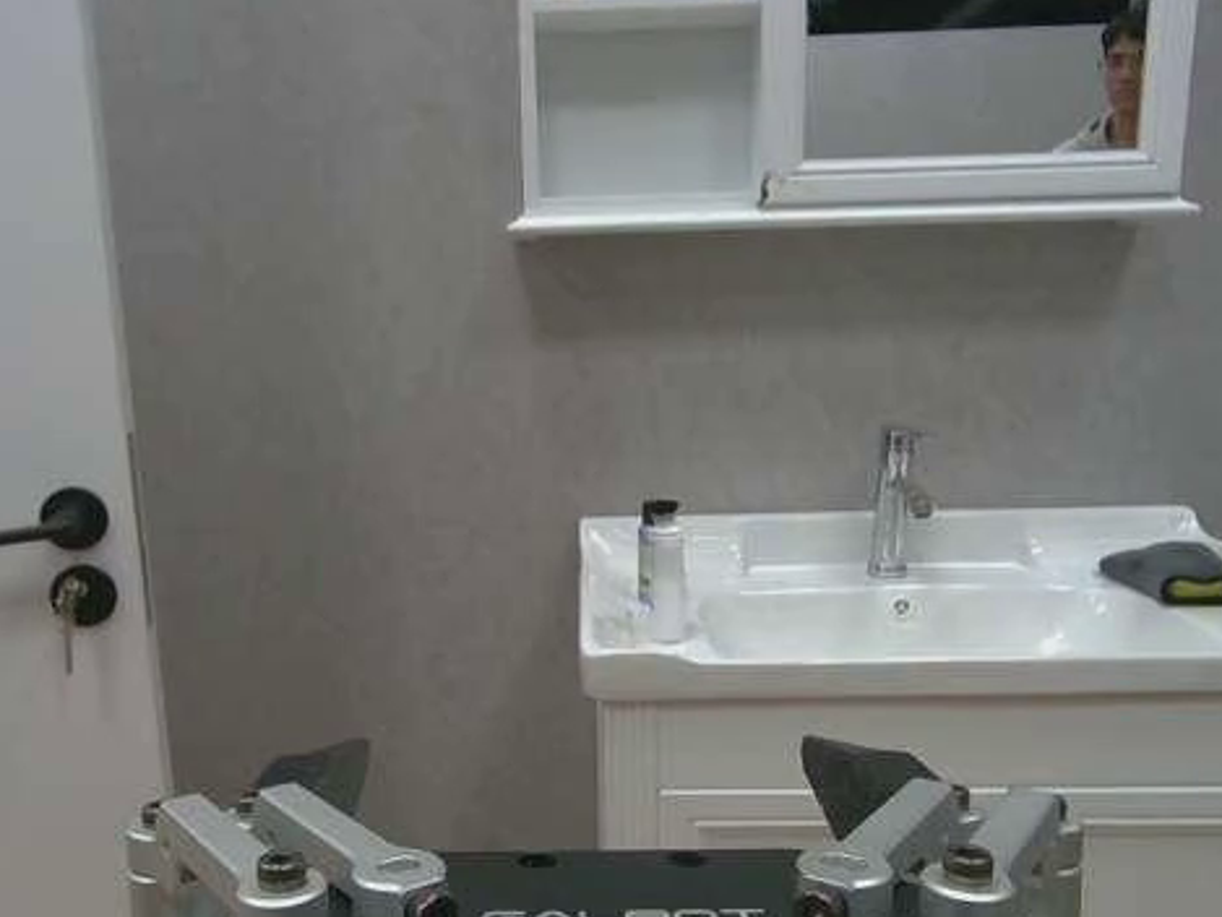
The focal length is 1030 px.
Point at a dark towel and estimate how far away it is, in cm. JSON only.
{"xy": [1176, 571], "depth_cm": 112.8}
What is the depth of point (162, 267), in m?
1.290
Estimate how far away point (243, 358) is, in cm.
131.2
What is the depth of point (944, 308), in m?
1.271
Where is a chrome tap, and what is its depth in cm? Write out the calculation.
Position in the image: (900, 498)
Edges: (898, 576), (909, 428)
Size in pixels = √((909 − 898)² + (576 − 428)²) = 148 px
Physical size ≈ 18.7 cm
Distance = focal length × physical size ÷ size in pixels = 1030 × 18.7 ÷ 148 = 130.1 cm
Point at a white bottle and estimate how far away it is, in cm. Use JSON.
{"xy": [663, 550], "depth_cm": 103.9}
